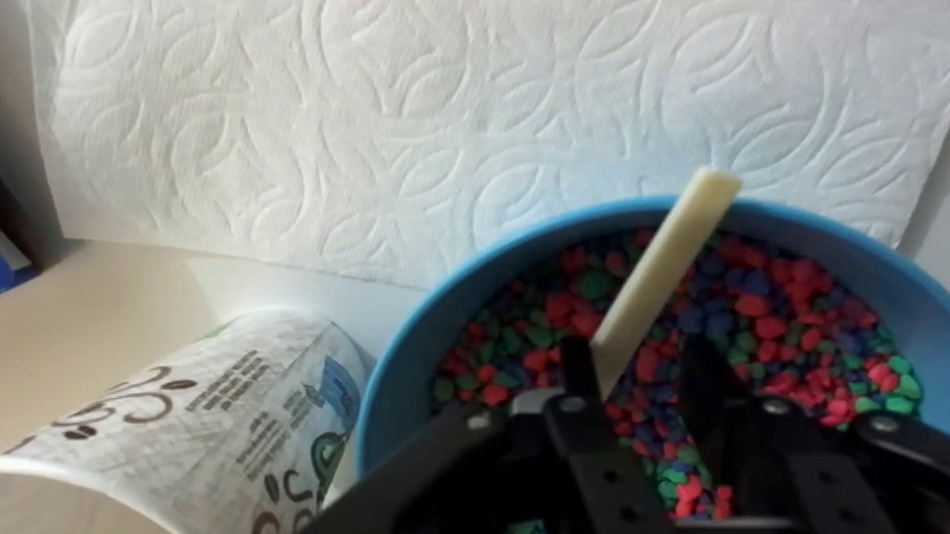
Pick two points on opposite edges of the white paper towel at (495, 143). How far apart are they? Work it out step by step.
Real size ≈ 28.1 cm
Endpoints: (41, 143), (940, 143)
Size in pixels = 940 - 41 = 899 px
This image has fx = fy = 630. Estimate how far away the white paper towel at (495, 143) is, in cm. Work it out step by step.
Distance = focal length · real size / size in pixels = 630 · 28.1 / 899 = 19.7 cm
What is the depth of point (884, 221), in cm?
19.8
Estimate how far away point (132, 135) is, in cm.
20.5
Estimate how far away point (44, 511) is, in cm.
17.5
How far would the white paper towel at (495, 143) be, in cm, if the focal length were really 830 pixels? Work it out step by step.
Distance = focal length · real size / size in pixels = 830 · 28.1 / 899 = 25.9 cm
